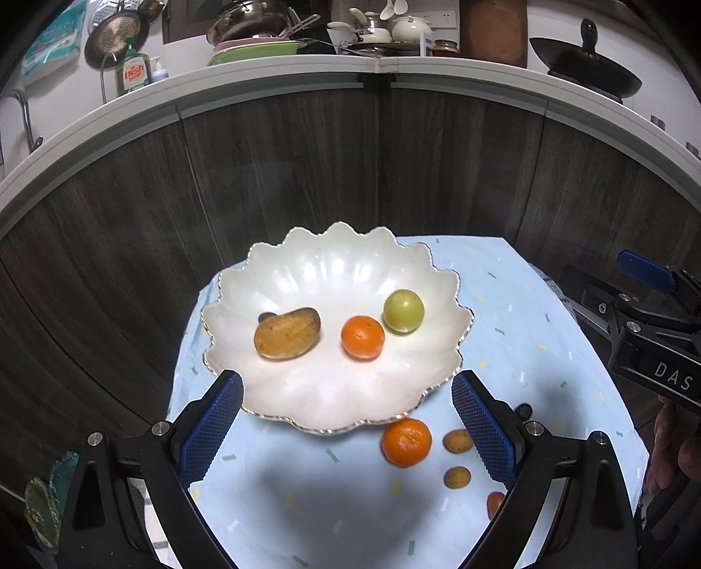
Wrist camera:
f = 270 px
### How far is the scalloped white bowl at 341,273 located from the orange at 407,439?
9.4 inches

### Who's farther from the camera here, the green round fruit at 402,313 or the scalloped white bowl at 341,273?
The scalloped white bowl lies farther out.

### need width of the green round fruit at 402,313
Looks like 1.8 inches.

